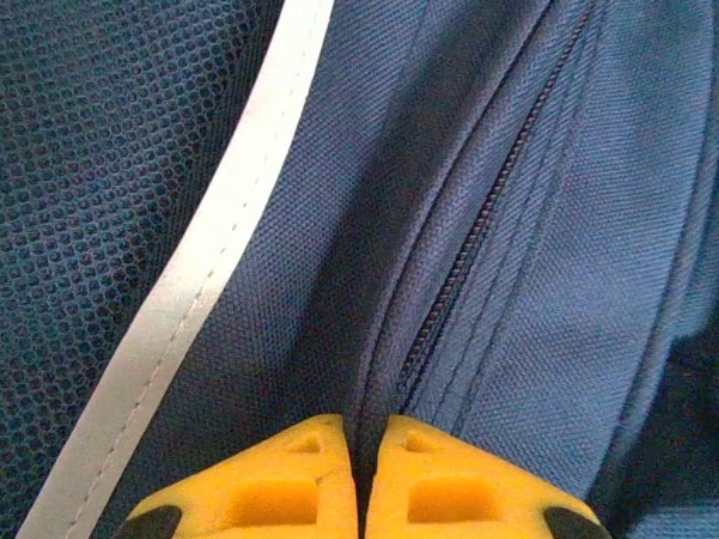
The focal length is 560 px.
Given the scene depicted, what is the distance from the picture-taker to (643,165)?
4.97 inches

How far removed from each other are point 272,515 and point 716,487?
0.10 m

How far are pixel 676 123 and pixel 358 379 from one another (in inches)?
3.91

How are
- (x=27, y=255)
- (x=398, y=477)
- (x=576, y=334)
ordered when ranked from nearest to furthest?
(x=398, y=477) < (x=27, y=255) < (x=576, y=334)

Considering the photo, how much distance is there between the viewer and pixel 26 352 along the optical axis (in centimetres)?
9.6

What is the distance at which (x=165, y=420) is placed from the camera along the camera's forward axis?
0.10 meters

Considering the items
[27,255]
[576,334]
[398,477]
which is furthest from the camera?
[576,334]

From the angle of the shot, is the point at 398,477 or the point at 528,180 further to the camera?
the point at 528,180

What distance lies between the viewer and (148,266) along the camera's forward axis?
0.10 m

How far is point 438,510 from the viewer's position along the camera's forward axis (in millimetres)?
75

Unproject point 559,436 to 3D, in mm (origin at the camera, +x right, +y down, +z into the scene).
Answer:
(41, 34, 117)

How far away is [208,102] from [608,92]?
0.09 metres

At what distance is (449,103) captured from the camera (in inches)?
4.13

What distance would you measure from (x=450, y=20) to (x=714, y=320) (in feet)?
0.30

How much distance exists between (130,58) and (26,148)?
2.5cm

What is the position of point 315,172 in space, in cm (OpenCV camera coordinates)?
(-0.8, -1.9, 10.7)

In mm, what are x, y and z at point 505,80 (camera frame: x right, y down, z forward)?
(27, -35, 102)

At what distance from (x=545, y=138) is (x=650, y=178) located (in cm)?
3.3

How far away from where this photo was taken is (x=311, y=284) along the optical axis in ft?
0.36

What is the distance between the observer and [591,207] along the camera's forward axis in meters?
0.12

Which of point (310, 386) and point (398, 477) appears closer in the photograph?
point (398, 477)

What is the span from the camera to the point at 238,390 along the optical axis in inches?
4.08

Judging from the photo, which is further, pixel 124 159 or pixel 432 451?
pixel 124 159
